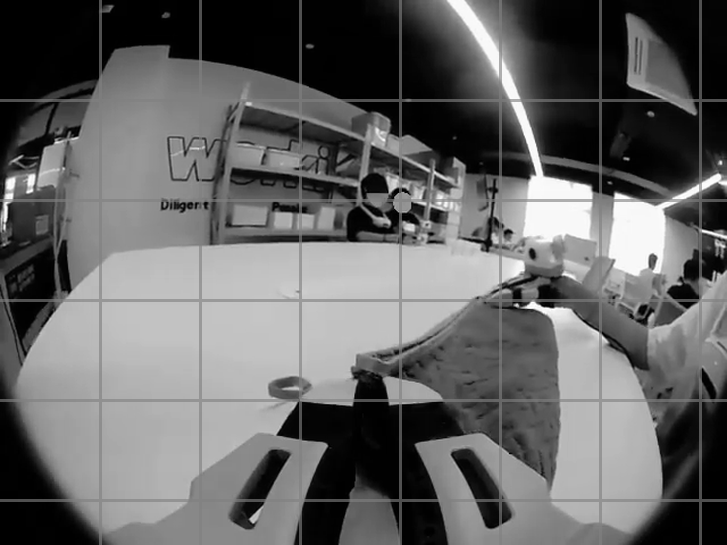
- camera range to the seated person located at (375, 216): 1784 millimeters
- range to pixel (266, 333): 266 millimeters
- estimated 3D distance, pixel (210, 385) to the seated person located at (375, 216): 1719 millimeters
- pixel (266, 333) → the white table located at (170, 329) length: 129 millimeters
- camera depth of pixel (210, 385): 157 millimeters
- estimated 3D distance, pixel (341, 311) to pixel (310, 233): 2241 millimeters
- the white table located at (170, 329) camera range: 216 millimeters
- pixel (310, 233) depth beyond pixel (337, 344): 2214 millimeters
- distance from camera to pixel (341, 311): 366 millimeters
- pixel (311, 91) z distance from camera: 2433 millimeters
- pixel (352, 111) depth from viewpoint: 2995 millimeters
